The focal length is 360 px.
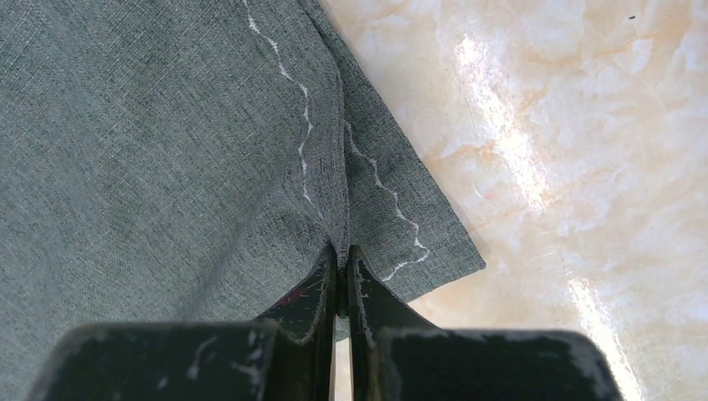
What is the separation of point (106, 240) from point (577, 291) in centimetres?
26.0

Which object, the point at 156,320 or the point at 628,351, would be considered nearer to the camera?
the point at 628,351

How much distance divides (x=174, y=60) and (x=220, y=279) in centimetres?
11.6

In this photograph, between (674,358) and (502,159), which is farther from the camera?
(674,358)

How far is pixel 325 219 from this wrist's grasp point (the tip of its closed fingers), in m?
0.031

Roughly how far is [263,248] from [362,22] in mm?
120

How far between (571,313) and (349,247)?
0.134 m

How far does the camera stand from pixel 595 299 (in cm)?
18.5

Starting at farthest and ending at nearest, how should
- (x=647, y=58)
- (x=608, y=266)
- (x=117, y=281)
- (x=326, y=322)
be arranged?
(x=117, y=281), (x=608, y=266), (x=647, y=58), (x=326, y=322)

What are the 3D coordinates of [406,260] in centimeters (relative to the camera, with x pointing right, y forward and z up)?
(2.7, 18.6, -2.9)

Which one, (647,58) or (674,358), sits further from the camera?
(674,358)

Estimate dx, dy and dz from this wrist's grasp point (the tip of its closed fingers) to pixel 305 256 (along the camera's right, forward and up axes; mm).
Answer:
(-22, 40, -8)

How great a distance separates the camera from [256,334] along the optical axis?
33 millimetres

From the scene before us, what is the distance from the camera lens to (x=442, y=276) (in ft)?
0.619

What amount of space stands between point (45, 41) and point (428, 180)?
0.632 feet

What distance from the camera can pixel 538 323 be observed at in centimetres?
19.5

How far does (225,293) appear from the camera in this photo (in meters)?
0.206

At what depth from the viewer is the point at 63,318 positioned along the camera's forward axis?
0.762 ft

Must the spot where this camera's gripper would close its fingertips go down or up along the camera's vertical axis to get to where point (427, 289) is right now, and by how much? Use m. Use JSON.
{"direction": "down", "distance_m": 0.026}

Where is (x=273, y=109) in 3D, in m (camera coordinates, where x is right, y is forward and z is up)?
(-0.038, 0.169, 0.044)

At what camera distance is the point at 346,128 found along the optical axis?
0.547ft

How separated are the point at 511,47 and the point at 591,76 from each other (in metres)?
0.036

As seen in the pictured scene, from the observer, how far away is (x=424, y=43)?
0.153m

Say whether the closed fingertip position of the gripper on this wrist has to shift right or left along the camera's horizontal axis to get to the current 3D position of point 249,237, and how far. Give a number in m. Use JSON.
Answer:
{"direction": "left", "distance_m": 0.052}

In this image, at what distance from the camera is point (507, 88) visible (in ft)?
0.508

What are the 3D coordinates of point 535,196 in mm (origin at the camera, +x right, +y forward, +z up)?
(86, 170, 3)

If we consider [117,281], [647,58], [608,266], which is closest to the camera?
[647,58]
